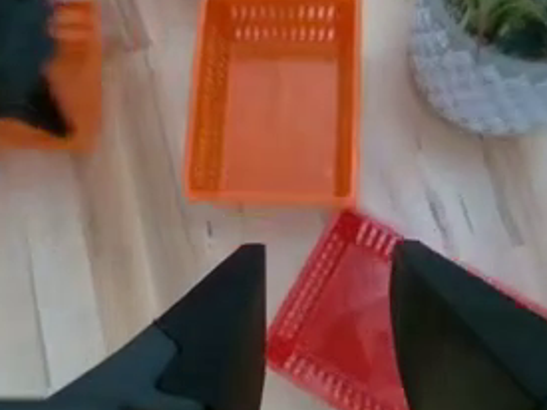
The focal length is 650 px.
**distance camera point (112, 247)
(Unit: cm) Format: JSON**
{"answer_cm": 49.0}

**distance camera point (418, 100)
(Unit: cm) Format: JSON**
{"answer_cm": 49.6}

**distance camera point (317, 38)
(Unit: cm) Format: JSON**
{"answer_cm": 50.2}

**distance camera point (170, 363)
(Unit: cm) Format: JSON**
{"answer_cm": 6.6}

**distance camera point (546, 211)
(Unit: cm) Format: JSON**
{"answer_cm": 46.9}

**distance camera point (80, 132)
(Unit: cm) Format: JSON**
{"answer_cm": 51.2}

